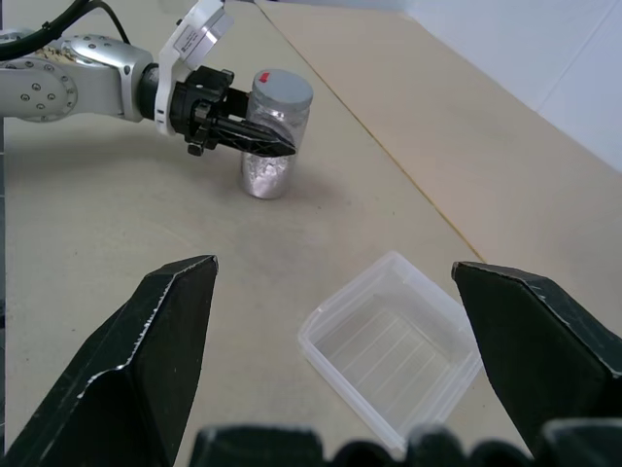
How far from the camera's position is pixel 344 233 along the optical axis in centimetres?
37.2

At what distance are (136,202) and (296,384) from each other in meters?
0.205

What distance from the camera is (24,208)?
303mm

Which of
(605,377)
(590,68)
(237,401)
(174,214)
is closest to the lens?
(605,377)

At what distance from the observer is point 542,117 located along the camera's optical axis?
27.03 inches

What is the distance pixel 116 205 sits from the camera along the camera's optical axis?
0.327 metres

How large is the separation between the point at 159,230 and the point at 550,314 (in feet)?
0.998

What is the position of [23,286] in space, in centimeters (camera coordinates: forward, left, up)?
(26.4, 19.5, -3.6)

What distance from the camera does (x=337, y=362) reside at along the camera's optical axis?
0.279 m

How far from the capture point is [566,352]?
0.064m

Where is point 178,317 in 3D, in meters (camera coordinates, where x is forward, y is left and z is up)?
(0.074, 0.025, -0.016)

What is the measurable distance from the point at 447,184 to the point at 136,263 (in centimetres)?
36.0

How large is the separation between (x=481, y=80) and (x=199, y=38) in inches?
25.34

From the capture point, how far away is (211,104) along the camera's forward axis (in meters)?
0.305

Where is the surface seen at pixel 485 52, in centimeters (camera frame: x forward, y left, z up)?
(74.2, -34.7, 35.3)

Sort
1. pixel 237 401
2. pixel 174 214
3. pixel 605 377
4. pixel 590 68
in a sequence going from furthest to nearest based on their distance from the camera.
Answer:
1. pixel 590 68
2. pixel 174 214
3. pixel 237 401
4. pixel 605 377

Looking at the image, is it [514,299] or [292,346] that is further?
[292,346]

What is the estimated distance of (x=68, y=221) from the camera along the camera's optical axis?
0.304 metres

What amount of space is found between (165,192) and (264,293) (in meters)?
0.136

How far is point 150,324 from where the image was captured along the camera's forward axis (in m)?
0.064

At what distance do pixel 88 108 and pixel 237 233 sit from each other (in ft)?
0.522

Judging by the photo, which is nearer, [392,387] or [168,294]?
[168,294]

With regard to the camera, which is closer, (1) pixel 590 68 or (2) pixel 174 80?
(2) pixel 174 80
